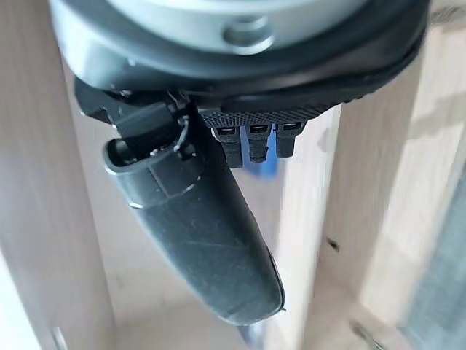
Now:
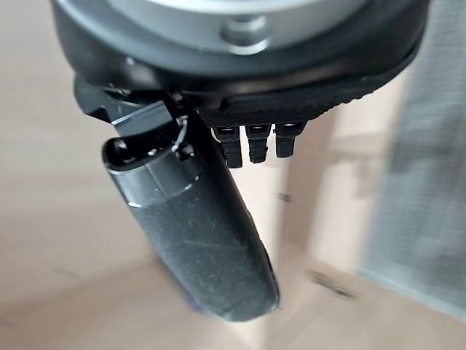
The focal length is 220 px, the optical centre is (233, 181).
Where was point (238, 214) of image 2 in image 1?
on the gripper
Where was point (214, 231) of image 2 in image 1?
on the gripper
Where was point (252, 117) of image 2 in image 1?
on the gripper
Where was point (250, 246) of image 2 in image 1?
on the gripper
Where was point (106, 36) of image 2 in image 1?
on the gripper
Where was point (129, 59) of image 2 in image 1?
on the gripper
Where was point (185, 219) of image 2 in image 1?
on the gripper
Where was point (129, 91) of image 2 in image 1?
on the gripper
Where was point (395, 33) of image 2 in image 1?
on the gripper
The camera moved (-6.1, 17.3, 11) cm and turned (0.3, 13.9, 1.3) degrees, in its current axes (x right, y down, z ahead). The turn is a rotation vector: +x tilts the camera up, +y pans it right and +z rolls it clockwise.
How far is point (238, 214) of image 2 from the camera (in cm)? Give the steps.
In image 1: it moves with the camera, so can't triangulate
Estimated depth ~ 7.2 cm
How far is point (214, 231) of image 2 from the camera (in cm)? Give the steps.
In image 1: it moves with the camera, so can't triangulate
Estimated depth ~ 6.8 cm
